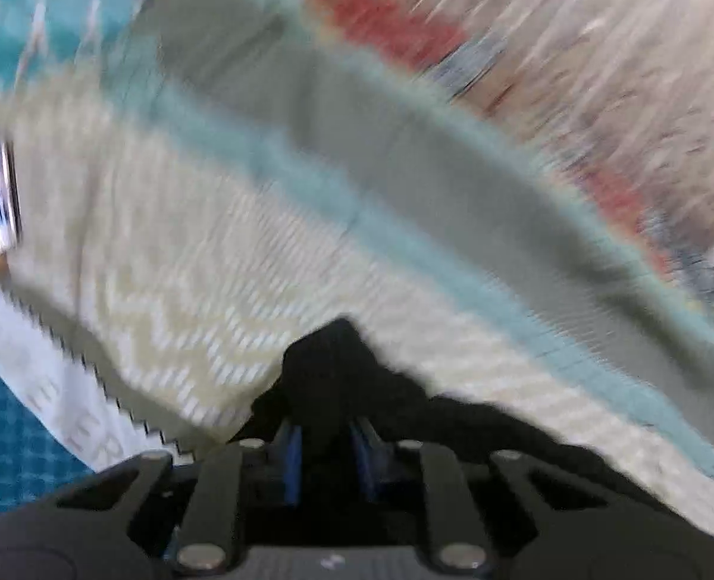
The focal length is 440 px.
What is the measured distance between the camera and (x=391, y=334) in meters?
0.356

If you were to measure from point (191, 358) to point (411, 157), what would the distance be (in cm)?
46.2

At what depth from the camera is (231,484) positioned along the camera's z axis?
0.249ft

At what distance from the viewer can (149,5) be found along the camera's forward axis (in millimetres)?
485

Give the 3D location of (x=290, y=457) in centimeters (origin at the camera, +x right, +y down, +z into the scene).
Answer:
(-1.5, 3.9, 9.7)

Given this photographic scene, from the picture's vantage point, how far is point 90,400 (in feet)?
0.627

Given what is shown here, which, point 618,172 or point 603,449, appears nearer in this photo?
point 603,449

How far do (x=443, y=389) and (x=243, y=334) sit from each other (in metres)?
0.163

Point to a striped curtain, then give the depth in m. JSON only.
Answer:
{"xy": [618, 31], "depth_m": 1.007}

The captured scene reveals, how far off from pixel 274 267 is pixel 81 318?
0.162 m

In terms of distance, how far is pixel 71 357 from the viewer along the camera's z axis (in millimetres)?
201

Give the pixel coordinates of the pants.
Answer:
(470, 429)

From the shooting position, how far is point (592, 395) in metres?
0.470

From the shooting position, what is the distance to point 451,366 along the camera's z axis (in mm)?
370

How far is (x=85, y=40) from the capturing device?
1.323ft

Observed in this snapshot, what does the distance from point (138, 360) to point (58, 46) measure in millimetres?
409

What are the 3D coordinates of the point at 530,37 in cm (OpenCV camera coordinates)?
(51.6, -74.8, 108.4)

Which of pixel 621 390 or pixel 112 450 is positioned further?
pixel 621 390

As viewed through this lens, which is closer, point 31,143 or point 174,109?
point 31,143
